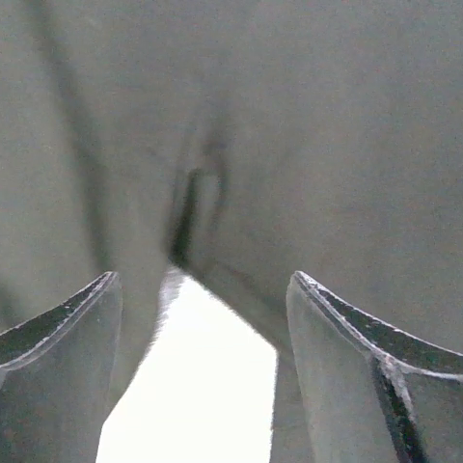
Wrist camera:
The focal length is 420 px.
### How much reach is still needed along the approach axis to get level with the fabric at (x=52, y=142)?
9.6 cm

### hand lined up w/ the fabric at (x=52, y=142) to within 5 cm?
No

